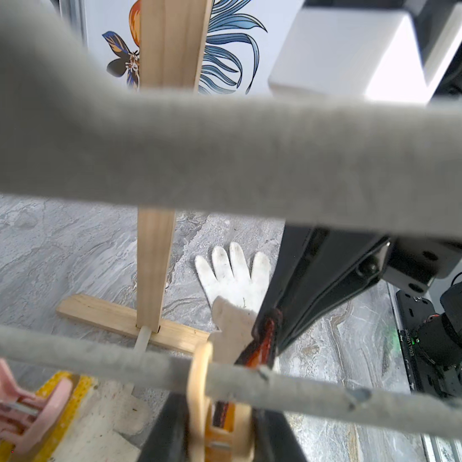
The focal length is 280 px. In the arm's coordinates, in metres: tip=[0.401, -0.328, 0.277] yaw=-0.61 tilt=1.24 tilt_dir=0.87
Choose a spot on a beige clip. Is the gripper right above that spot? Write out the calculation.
Beige clip: at (222, 449)
Where the gripper would land: (223, 398)
Offset right in the image ≈ -0.001 m
Offset up in the image ≈ -0.014 m
Image right, in the arm's axes = (cos(yaw), sin(yaw)) = (cos(-0.61), sin(-0.61)) = (0.820, -0.573)
Image up, in the arm's axes = (-sin(yaw), cos(yaw)) = (0.573, 0.820)
Move = offset right * image right + offset up * image up = -0.001 * (0.820, -0.573) + (-0.014) * (0.573, 0.820) = (-0.009, -0.011) m
Target = tip + move = (0.401, -0.328) + (-0.009, -0.011) = (0.392, -0.339) m
Length of the move = sqrt((-0.009)^2 + (-0.011)^2) = 0.014 m
Lined up (within 0.02 m)? 0.014 < 0.02, so yes
